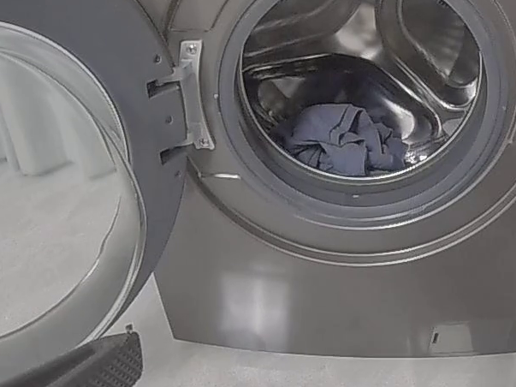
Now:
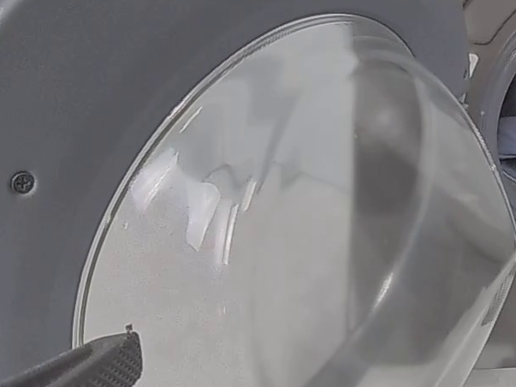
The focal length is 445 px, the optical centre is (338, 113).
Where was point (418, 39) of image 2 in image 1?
[58, 31]
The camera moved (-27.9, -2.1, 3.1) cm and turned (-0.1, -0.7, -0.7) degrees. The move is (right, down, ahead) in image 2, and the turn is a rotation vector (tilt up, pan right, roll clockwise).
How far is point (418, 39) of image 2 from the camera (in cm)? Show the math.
In image 1: (58, 31)
Lens distortion: too large to triangulate
Depth ≈ 29.7 cm
